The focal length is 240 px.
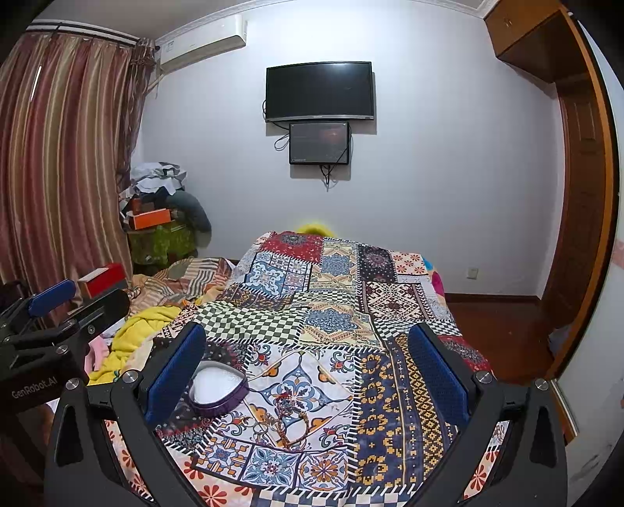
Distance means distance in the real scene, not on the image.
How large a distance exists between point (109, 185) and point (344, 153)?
1.827 m

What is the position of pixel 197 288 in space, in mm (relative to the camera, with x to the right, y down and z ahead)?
(-551, 168, 1065)

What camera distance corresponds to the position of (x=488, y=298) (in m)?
1.607

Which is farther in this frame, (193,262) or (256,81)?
(256,81)

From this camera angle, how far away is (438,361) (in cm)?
8.1

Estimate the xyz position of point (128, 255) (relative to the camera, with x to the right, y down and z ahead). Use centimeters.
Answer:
(-145.9, 1.1, 151.8)

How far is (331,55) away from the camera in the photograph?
1.275m

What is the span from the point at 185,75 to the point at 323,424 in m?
2.443

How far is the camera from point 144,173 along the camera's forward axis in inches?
57.82

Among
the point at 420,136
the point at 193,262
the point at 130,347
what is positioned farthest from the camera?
the point at 420,136

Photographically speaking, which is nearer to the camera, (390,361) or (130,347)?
(390,361)

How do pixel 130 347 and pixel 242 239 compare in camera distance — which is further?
pixel 242 239

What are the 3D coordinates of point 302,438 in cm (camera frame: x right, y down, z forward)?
(-1.1, 25.5, 26.0)

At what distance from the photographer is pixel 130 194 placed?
153.5cm

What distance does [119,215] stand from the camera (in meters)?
1.449

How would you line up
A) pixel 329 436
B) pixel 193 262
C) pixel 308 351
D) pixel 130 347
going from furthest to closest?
pixel 193 262, pixel 130 347, pixel 308 351, pixel 329 436

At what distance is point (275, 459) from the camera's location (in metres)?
0.221

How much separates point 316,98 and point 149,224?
1.425 meters

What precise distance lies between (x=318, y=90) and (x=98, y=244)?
1950 millimetres

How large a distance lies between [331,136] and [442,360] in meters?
1.558

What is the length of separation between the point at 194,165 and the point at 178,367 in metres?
2.020

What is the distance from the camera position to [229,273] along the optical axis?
1.189 m

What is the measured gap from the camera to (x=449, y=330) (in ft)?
1.796
